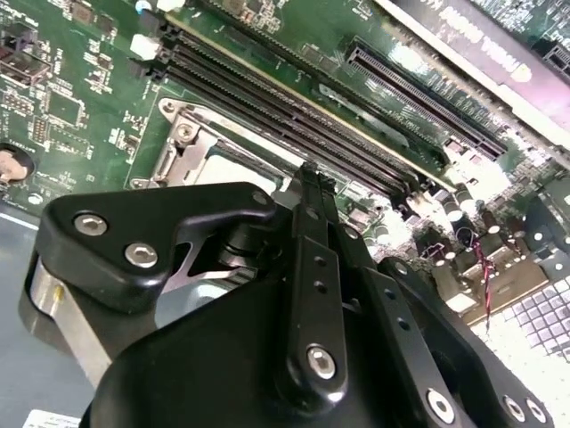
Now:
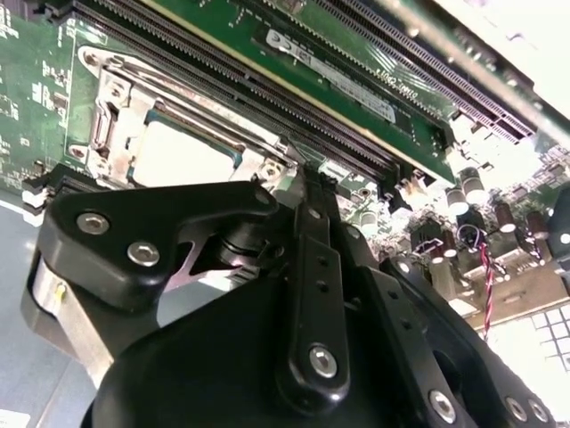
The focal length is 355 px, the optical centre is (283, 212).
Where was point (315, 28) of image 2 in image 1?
[346, 82]
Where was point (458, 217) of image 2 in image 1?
[454, 223]
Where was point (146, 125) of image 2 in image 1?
[206, 159]
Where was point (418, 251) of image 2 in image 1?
[423, 255]
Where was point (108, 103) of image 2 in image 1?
[176, 142]
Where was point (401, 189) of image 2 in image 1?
[411, 201]
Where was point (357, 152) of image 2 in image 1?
[374, 174]
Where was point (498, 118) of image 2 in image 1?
[479, 142]
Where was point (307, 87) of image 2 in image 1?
[351, 122]
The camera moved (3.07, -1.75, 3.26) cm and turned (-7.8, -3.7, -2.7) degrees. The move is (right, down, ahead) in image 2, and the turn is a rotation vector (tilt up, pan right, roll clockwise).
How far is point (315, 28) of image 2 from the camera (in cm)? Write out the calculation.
In image 1: (346, 82)
Lens distortion: small
Corrected for the turn = (346, 82) rotated by (7.8, 3.7, 2.7) degrees = (382, 25)
Disparity in x = 382 - 315 = 67 px
Pixels from centre = 382 - 283 = 99 px
Depth = (focal length * move right - pixels from centre * move ahead) / disparity = (355 * 3.07 - 99 * 3.26) / 67 = (1089.85 - 322.74) / 67 = 767.11 / 67 = 11.4 cm
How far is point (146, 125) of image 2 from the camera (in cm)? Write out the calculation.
In image 1: (206, 159)
Lens distortion: small
Corrected for the turn = (206, 159) rotated by (7.8, 3.7, 2.7) degrees = (232, 106)
Disparity in x = 232 - 146 = 86 px
Pixels from centre = 232 - 283 = -51 px
Depth = (focal length * move right - pixels from centre * move ahead) / disparity = (355 * 3.07 - (-51) * 3.26) / 86 = (1089.85 - (-166.26)) / 86 = 1256.11 / 86 = 14.6 cm
